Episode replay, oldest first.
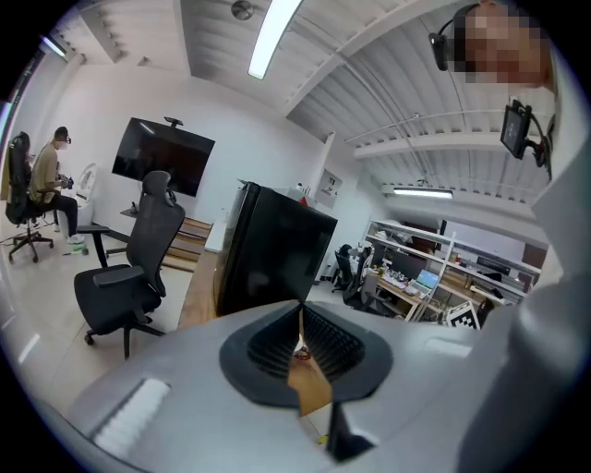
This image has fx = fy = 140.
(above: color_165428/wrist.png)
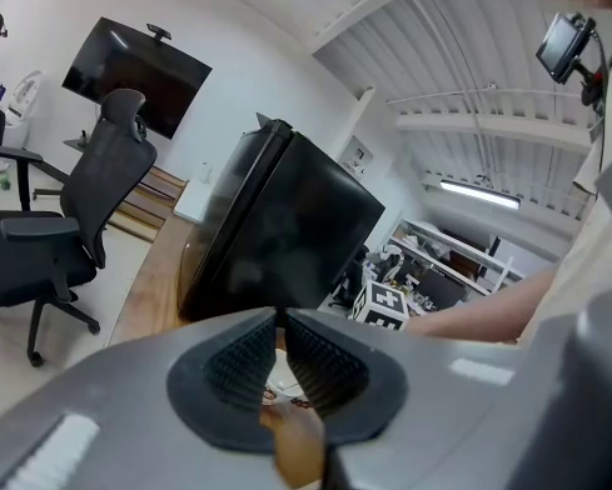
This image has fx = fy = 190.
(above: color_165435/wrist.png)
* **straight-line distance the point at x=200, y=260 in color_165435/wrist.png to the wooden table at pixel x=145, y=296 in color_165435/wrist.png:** 18 cm
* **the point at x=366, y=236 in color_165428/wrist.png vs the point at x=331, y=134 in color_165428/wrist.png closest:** The point at x=331, y=134 in color_165428/wrist.png
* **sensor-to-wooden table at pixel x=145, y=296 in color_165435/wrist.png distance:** 35 cm
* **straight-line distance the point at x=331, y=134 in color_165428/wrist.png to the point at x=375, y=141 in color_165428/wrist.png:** 80 cm
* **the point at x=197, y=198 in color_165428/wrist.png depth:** 163 cm
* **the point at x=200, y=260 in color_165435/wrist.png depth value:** 35 cm
